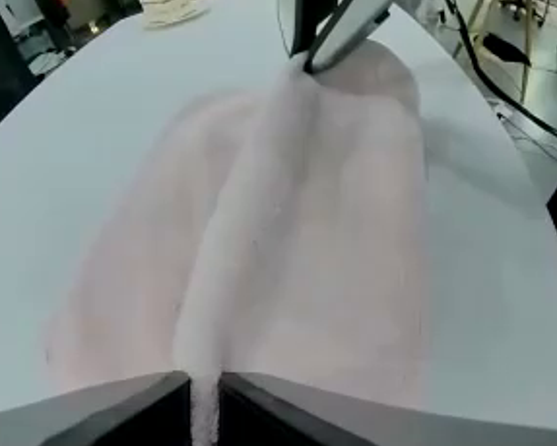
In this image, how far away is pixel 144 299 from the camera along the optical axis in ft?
0.53

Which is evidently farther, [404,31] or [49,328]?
[404,31]

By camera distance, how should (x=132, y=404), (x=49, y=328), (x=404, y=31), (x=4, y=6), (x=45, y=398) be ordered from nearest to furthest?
1. (x=132, y=404)
2. (x=45, y=398)
3. (x=49, y=328)
4. (x=404, y=31)
5. (x=4, y=6)

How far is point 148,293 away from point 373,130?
0.19 meters

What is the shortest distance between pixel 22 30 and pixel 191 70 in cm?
369.0

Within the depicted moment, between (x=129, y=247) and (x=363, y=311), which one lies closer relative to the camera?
(x=363, y=311)

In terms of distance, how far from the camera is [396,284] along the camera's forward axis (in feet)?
0.53

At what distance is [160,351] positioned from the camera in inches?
5.63

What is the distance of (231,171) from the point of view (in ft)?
0.70

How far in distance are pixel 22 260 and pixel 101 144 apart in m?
0.14

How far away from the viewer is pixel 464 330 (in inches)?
5.94

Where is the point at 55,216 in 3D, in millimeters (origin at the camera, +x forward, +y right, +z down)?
(205, -191, -6)

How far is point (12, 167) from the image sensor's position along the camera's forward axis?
0.26 meters

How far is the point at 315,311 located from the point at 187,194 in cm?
12.6

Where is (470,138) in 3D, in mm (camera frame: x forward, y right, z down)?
(242, 171, -72)

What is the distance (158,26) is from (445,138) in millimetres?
556

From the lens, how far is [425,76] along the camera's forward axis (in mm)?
304

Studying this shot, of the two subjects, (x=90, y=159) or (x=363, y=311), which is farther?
(x=90, y=159)

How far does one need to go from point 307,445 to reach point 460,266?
0.505ft

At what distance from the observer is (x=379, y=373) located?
13.8cm

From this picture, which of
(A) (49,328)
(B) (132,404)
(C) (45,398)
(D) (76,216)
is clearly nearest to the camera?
(B) (132,404)

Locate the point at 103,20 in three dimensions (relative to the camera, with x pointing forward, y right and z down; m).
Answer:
(2.703, -1.986, -2.543)

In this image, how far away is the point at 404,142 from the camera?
8.43 inches
